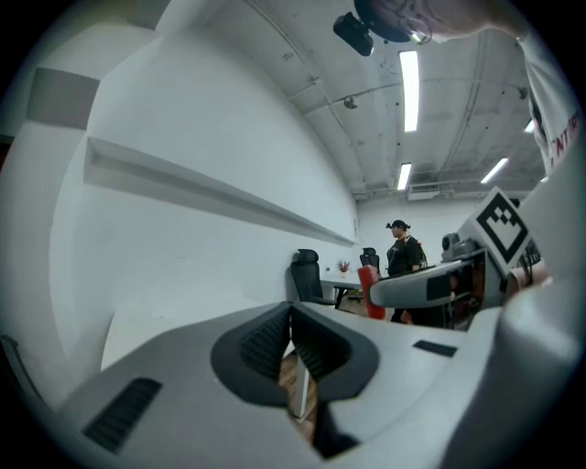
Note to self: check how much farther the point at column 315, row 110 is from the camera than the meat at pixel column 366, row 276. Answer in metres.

That's about 1.33 meters.

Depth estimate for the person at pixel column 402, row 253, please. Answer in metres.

Looks like 1.44 meters.

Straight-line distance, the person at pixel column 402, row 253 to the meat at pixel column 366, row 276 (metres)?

That's roughly 1.82 meters.

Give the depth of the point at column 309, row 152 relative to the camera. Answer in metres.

Depth: 1.69 meters.

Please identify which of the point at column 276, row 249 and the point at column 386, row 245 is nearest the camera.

The point at column 276, row 249, by the look of it.

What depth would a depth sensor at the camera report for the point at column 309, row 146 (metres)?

The point at column 309, row 146 sits about 1.69 meters away.

